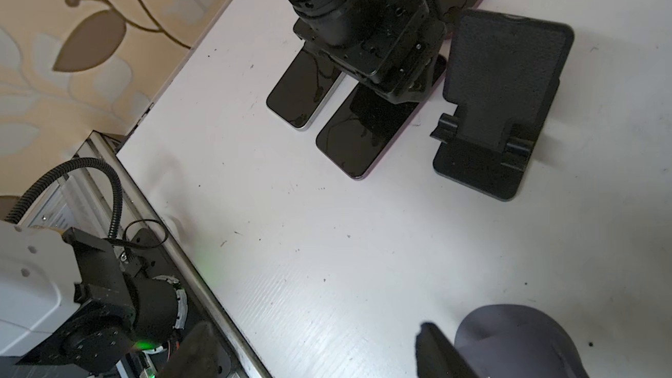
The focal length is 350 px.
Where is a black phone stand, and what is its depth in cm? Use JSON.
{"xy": [510, 52], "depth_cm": 22.3}
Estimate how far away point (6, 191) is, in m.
0.510
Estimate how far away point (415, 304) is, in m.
0.288
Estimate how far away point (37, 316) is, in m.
0.232
